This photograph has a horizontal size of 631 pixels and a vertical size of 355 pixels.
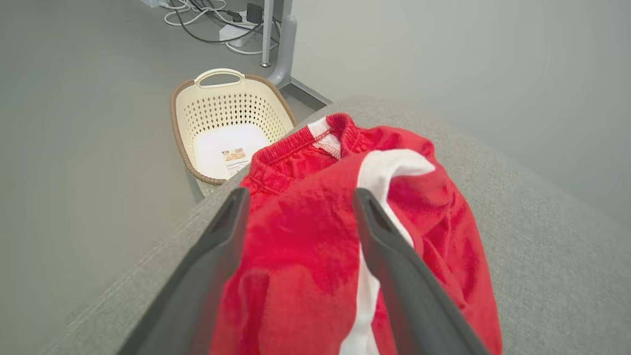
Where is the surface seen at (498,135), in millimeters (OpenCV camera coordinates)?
(377, -87, 555)

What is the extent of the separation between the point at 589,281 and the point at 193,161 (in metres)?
0.59

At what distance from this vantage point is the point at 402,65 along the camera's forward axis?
1.955 feet

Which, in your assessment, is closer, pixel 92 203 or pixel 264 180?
pixel 264 180

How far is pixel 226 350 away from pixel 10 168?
2.935 feet

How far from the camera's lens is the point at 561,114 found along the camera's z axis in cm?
46.9

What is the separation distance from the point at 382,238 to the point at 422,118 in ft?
0.96

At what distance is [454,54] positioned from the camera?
1.708 feet

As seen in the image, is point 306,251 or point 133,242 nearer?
point 306,251

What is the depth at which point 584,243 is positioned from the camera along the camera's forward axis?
0.793 ft

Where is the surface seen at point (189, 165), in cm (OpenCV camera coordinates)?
(-23.2, -2.1, 49.1)

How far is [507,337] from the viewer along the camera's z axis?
0.18m

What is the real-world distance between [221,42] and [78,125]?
1.857 ft

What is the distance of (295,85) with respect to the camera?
840 mm

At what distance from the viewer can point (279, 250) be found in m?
0.15

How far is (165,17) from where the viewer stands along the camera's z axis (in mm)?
1065

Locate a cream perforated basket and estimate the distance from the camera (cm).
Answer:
(222, 105), 69.5 cm

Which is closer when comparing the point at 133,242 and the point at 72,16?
the point at 133,242
